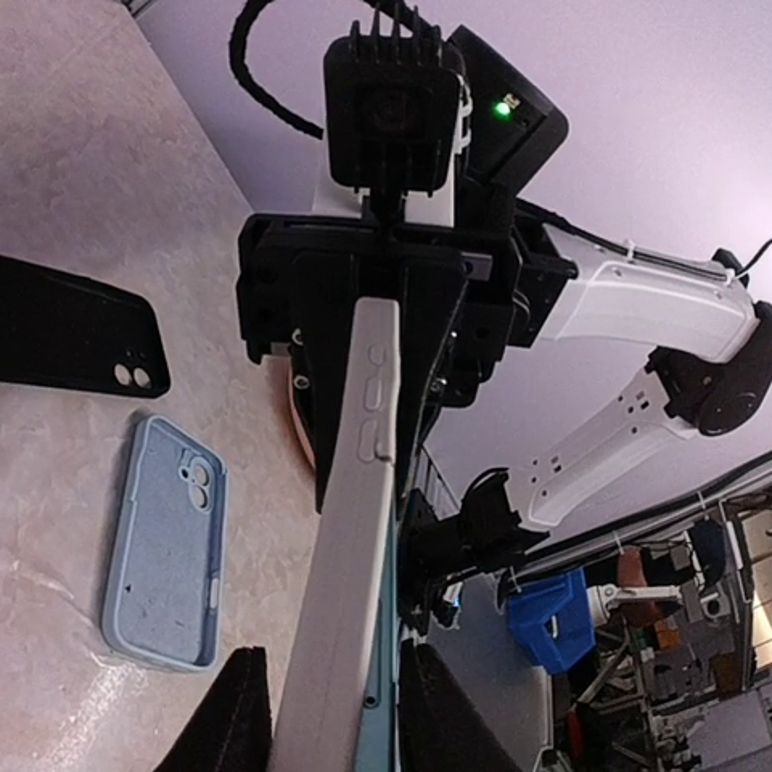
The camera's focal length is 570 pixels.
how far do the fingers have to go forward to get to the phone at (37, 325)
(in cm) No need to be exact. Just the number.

22

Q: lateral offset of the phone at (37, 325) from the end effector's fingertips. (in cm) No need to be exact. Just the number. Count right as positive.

-16

